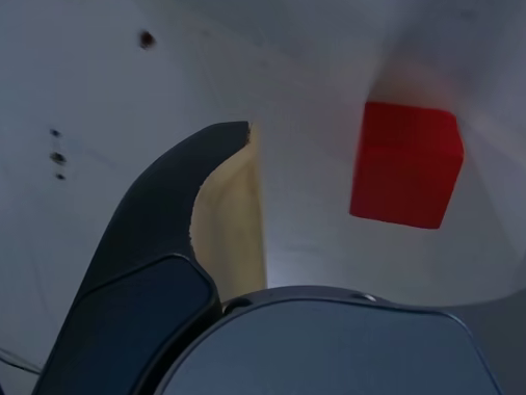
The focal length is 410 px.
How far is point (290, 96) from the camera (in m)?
0.21
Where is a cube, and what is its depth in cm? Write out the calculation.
Location: (410, 156)
Opposite edges: (356, 156), (458, 173)
Size in the image = √((458 − 356)² + (173 − 156)²) = 103 px
True size ≈ 4.0 cm
Depth = focal length × true size ÷ size in the image = 410 × 4.0 ÷ 103 = 15.9 cm
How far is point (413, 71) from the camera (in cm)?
18.8
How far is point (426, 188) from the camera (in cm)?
16.7
